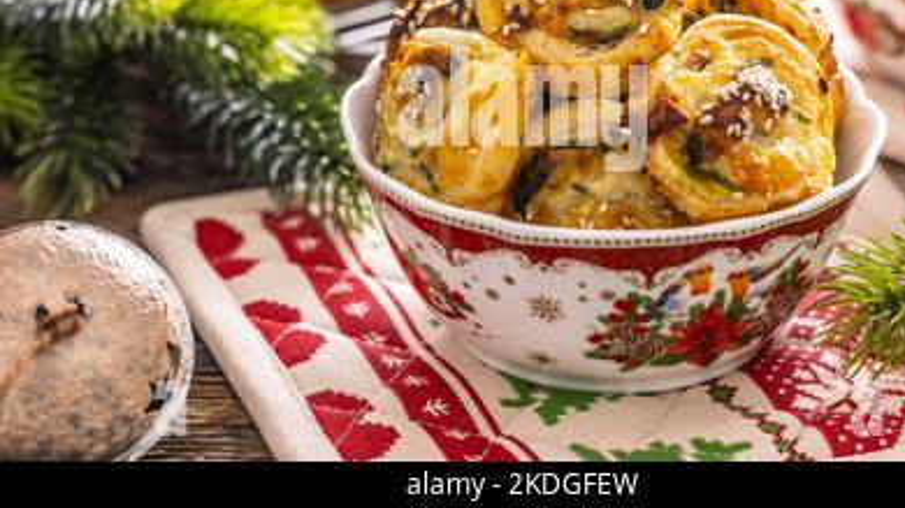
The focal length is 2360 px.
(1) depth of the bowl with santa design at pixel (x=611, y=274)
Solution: About 668 millimetres.
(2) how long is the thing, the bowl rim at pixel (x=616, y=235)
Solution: About 139 millimetres.
